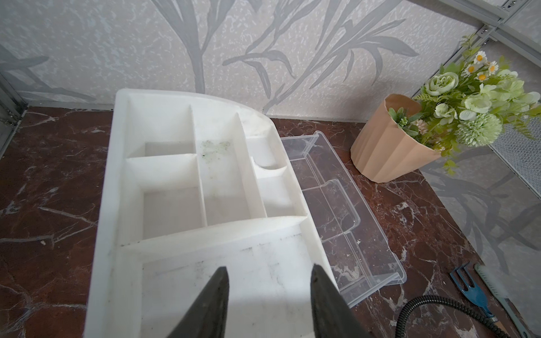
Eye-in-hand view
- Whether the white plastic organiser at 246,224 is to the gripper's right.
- no
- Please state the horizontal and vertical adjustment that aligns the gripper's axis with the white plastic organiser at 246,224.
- The in-plane displacement from the gripper axis to the white plastic organiser at 246,224 amounts to 19 millimeters left and 25 millimeters down.
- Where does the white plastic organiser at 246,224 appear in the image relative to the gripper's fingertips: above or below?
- In the image, the white plastic organiser at 246,224 is above the gripper's fingertips.
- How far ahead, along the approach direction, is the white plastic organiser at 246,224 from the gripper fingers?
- Projected onto the approach axis, the distance from the fingertips to the white plastic organiser at 246,224 comes to 61 millimeters.
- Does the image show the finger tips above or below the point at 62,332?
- The finger tips appear above the point at 62,332 in the image.
